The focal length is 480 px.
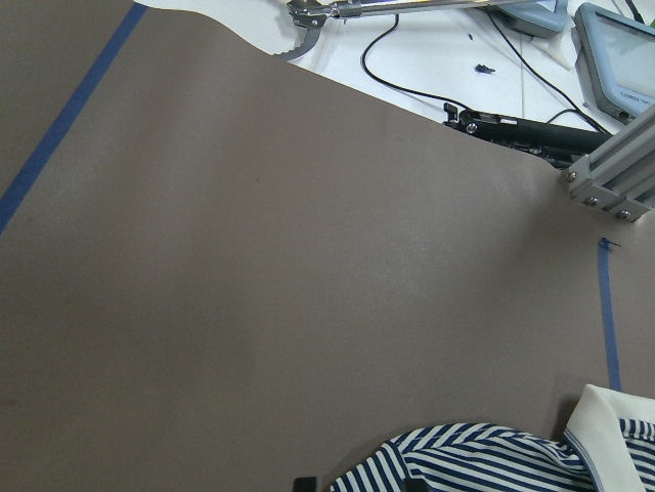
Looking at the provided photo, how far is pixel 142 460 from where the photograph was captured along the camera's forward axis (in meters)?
0.225

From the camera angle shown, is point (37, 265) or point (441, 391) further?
point (441, 391)

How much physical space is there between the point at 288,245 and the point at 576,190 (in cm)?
25.4

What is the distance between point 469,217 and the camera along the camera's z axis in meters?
0.359

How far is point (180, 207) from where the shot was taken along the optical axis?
0.949ft

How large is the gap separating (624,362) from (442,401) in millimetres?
159

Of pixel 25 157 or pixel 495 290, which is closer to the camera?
pixel 25 157

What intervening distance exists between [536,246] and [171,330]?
27.3 centimetres

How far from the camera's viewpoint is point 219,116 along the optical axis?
0.329 meters

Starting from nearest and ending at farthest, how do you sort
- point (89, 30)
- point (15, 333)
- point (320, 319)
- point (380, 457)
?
point (15, 333)
point (380, 457)
point (320, 319)
point (89, 30)

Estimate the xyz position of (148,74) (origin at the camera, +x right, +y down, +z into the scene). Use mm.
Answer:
(-123, -119, 326)

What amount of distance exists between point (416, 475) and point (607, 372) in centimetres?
17.5

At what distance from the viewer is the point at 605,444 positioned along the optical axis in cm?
28.9

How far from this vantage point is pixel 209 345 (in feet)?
0.846

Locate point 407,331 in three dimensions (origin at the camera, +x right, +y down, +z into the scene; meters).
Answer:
(0.050, 0.052, 0.300)

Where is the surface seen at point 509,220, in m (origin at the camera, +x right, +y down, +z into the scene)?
(0.141, -0.022, 0.370)

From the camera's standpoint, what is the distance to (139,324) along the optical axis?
0.825 feet

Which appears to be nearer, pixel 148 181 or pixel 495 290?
pixel 148 181

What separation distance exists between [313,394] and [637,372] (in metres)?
0.247

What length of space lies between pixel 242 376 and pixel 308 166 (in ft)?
0.497

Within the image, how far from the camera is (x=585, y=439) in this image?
11.45 inches

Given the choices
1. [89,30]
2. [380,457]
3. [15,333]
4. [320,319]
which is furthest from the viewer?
[89,30]

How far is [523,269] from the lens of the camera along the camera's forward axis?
1.159 feet
